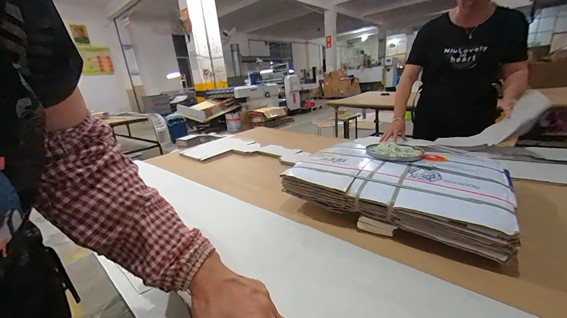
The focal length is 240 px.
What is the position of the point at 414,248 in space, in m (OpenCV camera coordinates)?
(0.277, 0.190, 0.505)

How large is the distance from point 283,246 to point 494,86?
127.5 cm

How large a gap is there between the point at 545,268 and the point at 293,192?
0.54 m

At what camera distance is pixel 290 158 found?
1187 millimetres

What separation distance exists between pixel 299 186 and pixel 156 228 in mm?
431

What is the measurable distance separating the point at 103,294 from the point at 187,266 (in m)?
1.47

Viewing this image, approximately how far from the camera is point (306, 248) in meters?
0.53

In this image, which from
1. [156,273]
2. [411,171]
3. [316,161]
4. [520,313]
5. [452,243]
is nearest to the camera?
[156,273]

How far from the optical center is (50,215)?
0.869 ft

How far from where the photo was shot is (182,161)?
4.464ft

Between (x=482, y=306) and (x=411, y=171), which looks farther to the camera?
(x=411, y=171)

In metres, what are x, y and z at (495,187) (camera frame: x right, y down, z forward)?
(0.468, 0.062, 0.529)

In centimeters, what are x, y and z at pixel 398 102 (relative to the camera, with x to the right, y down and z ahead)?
(70.7, -34.8, 147.1)

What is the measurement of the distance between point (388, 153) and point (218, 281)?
623mm

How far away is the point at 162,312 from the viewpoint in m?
0.39

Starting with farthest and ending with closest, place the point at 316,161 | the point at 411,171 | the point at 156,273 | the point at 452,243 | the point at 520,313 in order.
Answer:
the point at 316,161, the point at 411,171, the point at 452,243, the point at 520,313, the point at 156,273

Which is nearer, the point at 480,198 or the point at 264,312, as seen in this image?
the point at 264,312

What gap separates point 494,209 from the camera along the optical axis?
1.499ft

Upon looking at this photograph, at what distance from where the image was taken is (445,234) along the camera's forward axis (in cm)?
47.1

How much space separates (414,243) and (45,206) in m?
0.60

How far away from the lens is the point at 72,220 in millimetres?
267

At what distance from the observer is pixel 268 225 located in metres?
0.62
